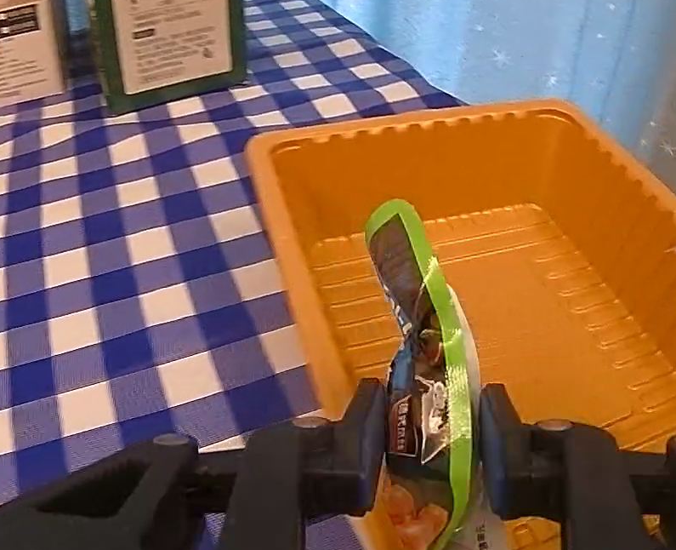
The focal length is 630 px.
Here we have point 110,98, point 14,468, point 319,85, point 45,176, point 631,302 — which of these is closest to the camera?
point 14,468

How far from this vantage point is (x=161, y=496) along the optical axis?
81mm

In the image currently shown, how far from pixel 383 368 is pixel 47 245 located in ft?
0.751

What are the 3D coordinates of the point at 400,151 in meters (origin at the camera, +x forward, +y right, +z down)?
(0.368, 0.036, -0.073)

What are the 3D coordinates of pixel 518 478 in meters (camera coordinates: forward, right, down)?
(0.094, 0.028, 0.033)

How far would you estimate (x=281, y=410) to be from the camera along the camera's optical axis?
11.62 inches

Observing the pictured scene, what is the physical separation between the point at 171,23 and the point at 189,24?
0.050 ft

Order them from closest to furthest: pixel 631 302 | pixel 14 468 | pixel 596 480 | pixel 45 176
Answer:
pixel 596 480 < pixel 14 468 < pixel 631 302 < pixel 45 176

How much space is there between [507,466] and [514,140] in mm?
320

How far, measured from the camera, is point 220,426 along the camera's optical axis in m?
0.287

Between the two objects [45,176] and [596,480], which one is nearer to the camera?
[596,480]

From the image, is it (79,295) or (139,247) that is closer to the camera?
(79,295)

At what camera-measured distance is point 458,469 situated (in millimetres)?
120

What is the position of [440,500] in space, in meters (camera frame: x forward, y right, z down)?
(0.125, 0.020, 0.047)

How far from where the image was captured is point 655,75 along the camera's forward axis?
3.241ft

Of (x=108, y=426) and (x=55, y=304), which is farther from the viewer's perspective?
(x=55, y=304)

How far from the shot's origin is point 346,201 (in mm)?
374

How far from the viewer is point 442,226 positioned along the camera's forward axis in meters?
0.393

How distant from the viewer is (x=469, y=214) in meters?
0.400

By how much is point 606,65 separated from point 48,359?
0.933m

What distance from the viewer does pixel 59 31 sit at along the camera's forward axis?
1.714ft

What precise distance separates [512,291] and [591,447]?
0.877 ft

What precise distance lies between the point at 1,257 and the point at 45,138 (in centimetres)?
14.4
